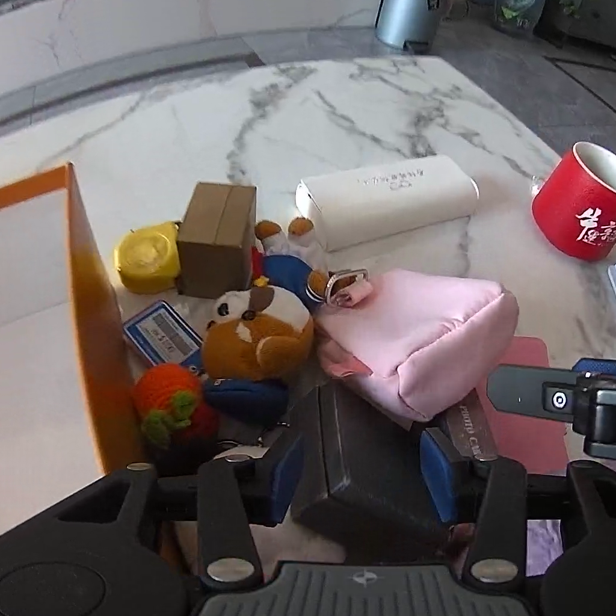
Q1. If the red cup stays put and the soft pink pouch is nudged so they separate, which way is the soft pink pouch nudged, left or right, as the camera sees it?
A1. left

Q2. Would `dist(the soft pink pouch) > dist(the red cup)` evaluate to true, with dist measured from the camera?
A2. no

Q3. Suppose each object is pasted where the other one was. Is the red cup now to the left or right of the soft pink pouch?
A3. left

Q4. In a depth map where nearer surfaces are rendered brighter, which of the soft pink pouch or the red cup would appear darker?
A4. the red cup

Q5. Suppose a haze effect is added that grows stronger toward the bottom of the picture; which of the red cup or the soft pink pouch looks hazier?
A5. the soft pink pouch

